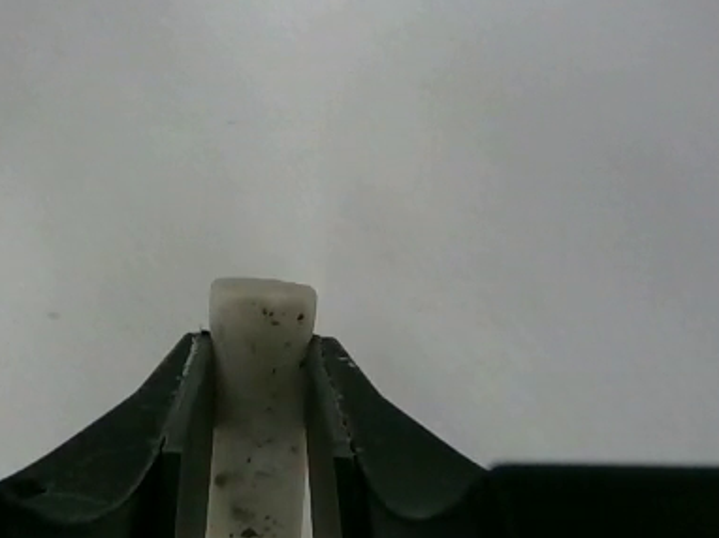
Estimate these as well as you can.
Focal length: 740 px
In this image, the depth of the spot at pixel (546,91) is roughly 199 millimetres.
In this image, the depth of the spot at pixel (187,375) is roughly 114 millimetres.
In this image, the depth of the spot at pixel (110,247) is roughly 196 millimetres.
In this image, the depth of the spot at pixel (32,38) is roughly 182 millimetres.
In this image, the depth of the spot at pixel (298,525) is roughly 143 millimetres.
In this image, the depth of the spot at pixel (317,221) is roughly 200 millimetres.
